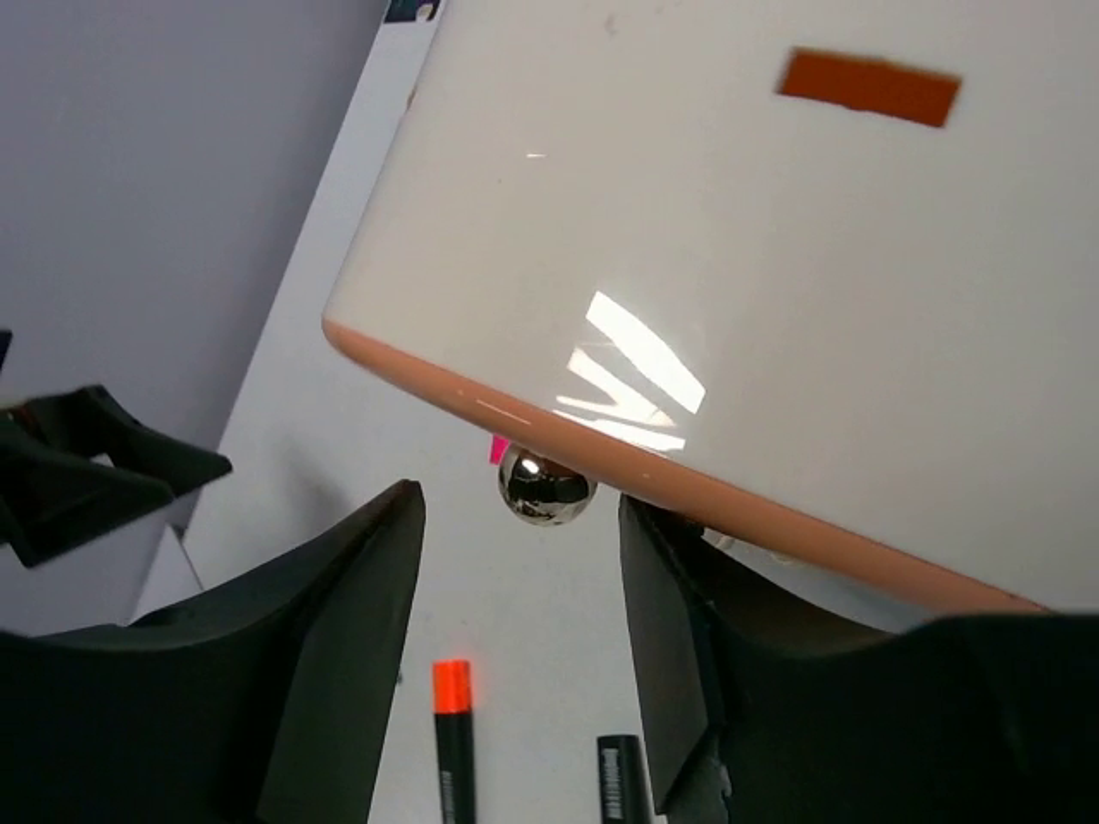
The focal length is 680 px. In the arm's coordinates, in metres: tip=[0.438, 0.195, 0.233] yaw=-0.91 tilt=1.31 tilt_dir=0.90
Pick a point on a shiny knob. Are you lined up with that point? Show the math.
Shiny knob: at (546, 486)
Where the gripper would land if lowered straight down: (526, 498)
Offset right in the image ≈ 0.005 m
Offset up in the image ≈ 0.002 m
Image right, in the arm's axes = (cos(yaw), sin(yaw)) = (cos(-0.91), sin(-0.91)) = (0.614, -0.790)
Image up, in the arm's axes = (-sin(yaw), cos(yaw)) = (0.790, 0.614)
Move = offset right × image right + offset up × image up = 0.005 × (0.614, -0.790) + 0.002 × (0.790, 0.614) = (0.005, -0.003) m
Target = tip + move = (0.438, 0.195) + (0.005, -0.003) = (0.443, 0.192) m
Distance to move = √(0.005² + (-0.003)²) = 0.006 m
Lined up (within 0.02 m)? 0.006 < 0.02, so yes
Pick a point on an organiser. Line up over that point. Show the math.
Organiser: at (722, 224)
Where the gripper would land if lowered straight down: (526, 498)
Offset right in the image ≈ 0.067 m
Offset up in the image ≈ 0.025 m
Image right, in the arm's axes = (cos(yaw), sin(yaw)) = (cos(-0.91), sin(-0.91)) = (0.614, -0.790)
Image up, in the arm's axes = (-sin(yaw), cos(yaw)) = (0.790, 0.614)
Move = offset right × image right + offset up × image up = 0.067 × (0.614, -0.790) + 0.025 × (0.790, 0.614) = (0.061, -0.038) m
Target = tip + move = (0.438, 0.195) + (0.061, -0.038) = (0.499, 0.157) m
Distance to move = √(0.061² + (-0.038)²) = 0.072 m
Lined up already (within 0.02 m)? 0.072 ≥ 0.02, so no
